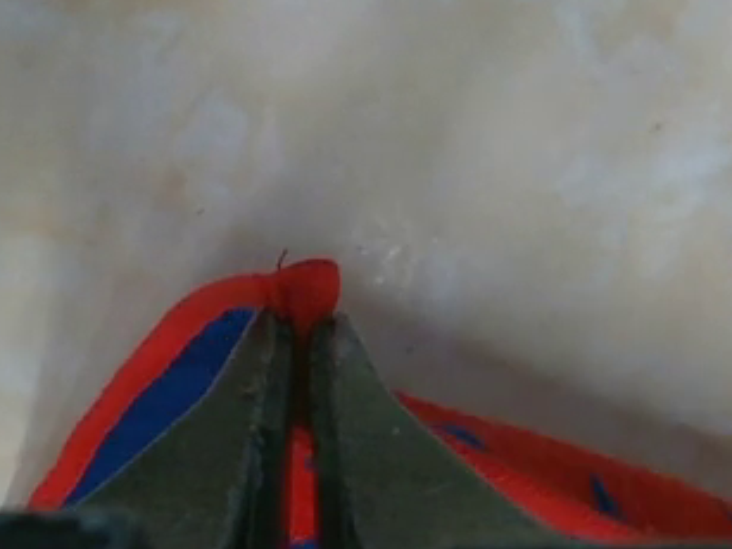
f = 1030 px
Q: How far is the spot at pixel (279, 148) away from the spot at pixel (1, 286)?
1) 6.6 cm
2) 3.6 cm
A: 1
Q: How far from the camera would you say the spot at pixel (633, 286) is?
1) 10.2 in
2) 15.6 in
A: 1
